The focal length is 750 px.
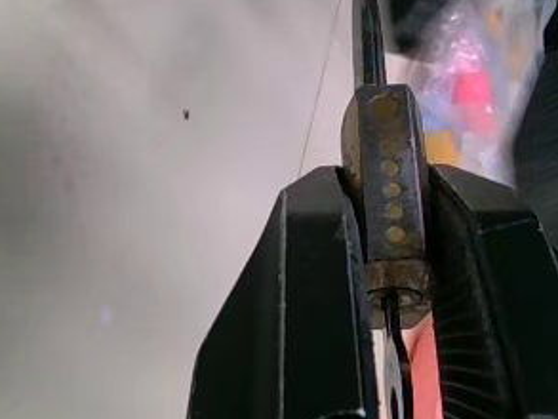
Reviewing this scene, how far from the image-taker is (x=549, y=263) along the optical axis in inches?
2.83

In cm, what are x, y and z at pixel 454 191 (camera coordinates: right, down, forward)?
(2.0, -0.2, 8.5)

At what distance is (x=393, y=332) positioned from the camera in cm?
8.9

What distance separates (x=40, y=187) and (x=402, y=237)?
0.12 meters

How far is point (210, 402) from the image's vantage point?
6.4 cm

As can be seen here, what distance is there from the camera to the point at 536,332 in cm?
6.6

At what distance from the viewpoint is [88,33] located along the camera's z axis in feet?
0.64

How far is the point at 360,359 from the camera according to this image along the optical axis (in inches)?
2.57

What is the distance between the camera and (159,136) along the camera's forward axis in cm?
22.8

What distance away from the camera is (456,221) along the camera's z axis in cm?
8.0

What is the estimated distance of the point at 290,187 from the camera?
89mm

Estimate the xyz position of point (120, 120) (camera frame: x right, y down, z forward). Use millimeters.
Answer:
(-45, -25, 211)

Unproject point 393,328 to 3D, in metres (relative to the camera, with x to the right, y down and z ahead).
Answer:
(0.013, 0.014, 0.089)
